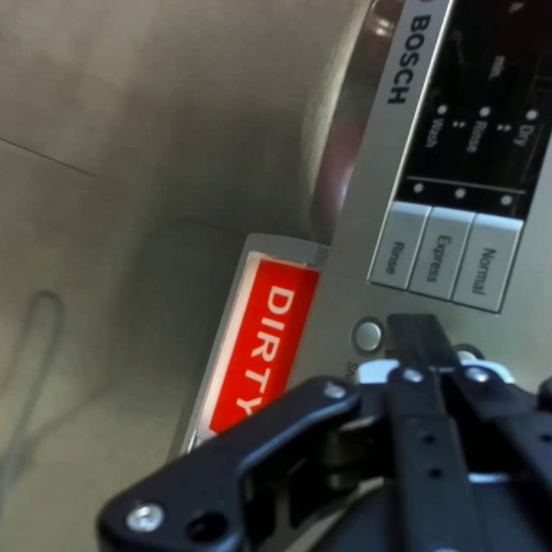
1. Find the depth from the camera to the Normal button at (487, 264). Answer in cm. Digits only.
17.7
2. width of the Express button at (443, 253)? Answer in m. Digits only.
0.014
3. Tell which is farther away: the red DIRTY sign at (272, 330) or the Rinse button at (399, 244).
red DIRTY sign
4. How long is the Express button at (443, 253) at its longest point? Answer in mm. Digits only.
30
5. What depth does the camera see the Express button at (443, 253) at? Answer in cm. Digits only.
18.5
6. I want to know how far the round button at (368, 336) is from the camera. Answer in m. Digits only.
0.194
